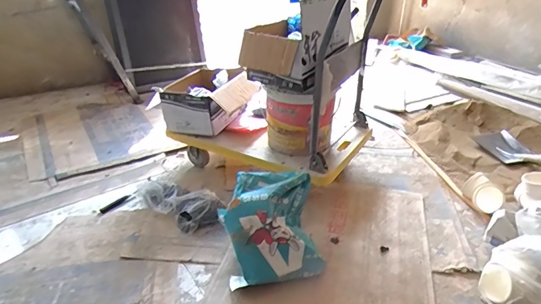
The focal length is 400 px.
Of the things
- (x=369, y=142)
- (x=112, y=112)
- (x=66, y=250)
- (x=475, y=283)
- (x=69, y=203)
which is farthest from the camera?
(x=112, y=112)

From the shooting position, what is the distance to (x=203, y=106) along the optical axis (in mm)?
1779

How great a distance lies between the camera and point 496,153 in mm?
1956

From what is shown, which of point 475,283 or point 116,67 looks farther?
point 116,67

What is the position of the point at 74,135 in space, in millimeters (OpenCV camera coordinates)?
(-1089, -92, 2319)

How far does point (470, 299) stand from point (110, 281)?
1.15 meters

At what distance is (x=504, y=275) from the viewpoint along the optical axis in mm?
1141

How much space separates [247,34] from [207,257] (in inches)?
31.22

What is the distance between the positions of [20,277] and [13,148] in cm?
94.8

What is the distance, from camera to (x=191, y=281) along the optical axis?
4.371 ft

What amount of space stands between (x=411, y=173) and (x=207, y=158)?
3.191 feet

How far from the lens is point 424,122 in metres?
2.27

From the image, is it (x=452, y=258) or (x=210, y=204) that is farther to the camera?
(x=210, y=204)

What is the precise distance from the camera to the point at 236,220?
1.24 meters

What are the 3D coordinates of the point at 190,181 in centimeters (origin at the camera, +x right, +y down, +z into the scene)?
(-36.2, 13.6, 185.1)

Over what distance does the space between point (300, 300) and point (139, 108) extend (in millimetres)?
1795

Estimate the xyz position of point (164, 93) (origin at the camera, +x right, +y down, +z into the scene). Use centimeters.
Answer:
(-46.5, -26.1, 181.0)

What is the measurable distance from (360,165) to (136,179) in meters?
1.05

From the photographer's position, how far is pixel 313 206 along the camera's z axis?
1610 mm

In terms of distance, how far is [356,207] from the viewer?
1.63 metres

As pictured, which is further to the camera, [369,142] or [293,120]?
[369,142]

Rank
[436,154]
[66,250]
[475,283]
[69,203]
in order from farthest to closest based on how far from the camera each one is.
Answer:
[436,154]
[69,203]
[66,250]
[475,283]

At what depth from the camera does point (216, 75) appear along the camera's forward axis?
195.3 cm
